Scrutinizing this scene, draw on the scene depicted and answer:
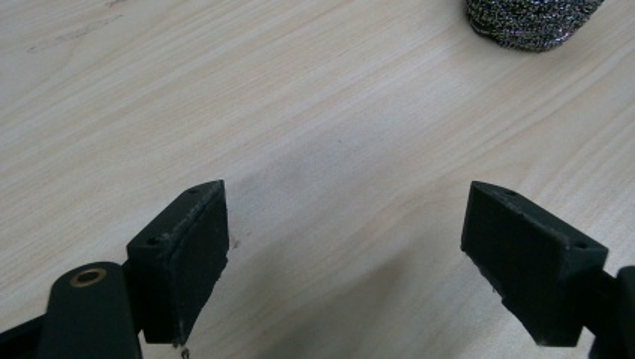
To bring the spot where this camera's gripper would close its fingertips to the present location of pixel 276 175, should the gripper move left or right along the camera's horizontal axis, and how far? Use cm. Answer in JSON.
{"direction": "left", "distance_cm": 2.7}

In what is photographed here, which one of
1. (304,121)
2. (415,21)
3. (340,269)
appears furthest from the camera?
(415,21)

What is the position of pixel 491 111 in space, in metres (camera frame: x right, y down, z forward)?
(0.079, -0.031, 0.147)

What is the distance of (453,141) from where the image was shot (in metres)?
0.142

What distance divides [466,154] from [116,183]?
151 mm

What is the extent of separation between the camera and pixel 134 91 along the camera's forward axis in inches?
6.11

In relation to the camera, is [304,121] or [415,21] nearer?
[304,121]

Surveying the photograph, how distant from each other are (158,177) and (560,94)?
18.6 cm

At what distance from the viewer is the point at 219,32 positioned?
16.8cm

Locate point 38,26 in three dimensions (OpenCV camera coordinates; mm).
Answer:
(-149, -82, 172)

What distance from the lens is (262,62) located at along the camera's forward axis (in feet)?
0.525

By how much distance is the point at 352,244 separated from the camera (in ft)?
0.415

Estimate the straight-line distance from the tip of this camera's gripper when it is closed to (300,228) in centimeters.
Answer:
2.6

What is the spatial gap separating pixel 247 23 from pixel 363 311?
0.150m

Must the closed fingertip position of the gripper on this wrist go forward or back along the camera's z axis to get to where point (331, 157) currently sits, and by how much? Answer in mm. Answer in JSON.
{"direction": "forward", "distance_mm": 27}

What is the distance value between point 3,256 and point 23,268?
1.0cm

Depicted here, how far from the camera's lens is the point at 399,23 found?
168mm

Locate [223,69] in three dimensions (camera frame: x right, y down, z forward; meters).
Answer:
(-0.046, -0.054, 0.159)

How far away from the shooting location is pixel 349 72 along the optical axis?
0.514 feet

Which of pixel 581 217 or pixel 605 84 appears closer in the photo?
pixel 581 217

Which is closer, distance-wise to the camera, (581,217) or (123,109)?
(581,217)

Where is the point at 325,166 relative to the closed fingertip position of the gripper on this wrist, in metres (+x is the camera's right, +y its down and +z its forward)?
(-0.006, -0.013, 0.025)

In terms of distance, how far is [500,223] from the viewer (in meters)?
0.082

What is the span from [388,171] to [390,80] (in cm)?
4.7

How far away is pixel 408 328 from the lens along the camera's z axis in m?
0.115

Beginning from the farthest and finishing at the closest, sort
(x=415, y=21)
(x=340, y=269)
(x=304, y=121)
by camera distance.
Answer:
1. (x=415, y=21)
2. (x=304, y=121)
3. (x=340, y=269)

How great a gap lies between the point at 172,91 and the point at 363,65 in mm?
92
